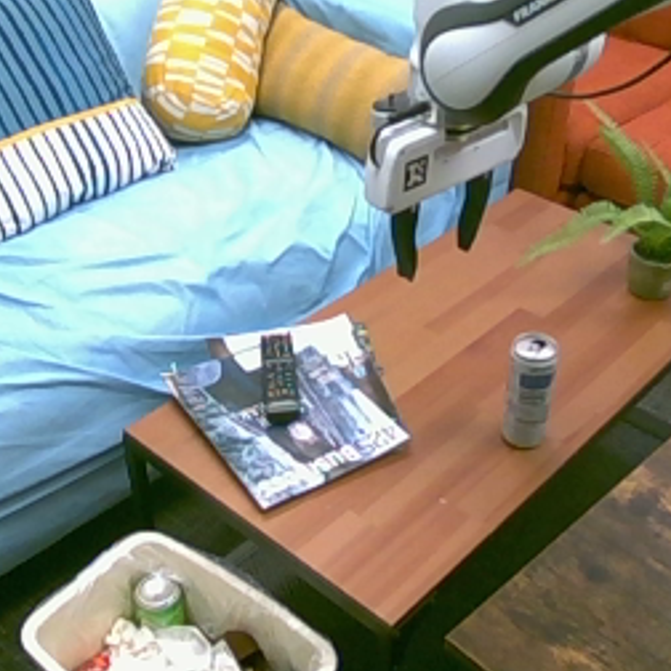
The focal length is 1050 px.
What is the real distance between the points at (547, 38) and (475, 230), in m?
0.36
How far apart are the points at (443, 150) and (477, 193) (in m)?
0.10
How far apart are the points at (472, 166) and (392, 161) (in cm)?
12.0
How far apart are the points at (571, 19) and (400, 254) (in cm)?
36.2
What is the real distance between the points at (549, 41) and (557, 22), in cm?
1.5
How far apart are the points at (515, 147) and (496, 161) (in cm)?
2.8
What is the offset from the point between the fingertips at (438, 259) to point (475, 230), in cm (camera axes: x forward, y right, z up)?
0.3, 4.0, 3.1
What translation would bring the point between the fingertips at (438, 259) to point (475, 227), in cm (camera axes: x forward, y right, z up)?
0.0, 4.0, 3.4
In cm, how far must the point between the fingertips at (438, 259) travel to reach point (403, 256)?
5.8
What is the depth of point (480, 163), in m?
1.06
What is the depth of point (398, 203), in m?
1.00
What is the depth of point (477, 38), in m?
0.81
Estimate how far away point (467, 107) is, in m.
0.84
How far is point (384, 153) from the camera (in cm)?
97.1
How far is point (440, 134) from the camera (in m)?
1.00
